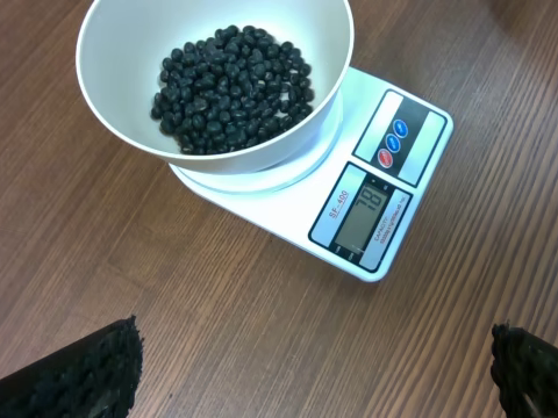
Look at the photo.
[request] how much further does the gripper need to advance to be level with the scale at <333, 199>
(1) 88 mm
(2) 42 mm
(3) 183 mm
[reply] 3
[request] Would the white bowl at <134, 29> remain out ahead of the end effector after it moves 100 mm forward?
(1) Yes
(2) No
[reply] 1
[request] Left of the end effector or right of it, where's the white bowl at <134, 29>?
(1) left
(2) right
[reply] 1
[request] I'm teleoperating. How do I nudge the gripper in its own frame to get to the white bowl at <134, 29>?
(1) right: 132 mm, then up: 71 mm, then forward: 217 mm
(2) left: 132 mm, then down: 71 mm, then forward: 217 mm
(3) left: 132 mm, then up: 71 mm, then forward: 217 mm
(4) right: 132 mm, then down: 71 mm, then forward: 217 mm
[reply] 3
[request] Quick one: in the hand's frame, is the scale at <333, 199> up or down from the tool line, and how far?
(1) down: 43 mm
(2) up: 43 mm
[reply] 1
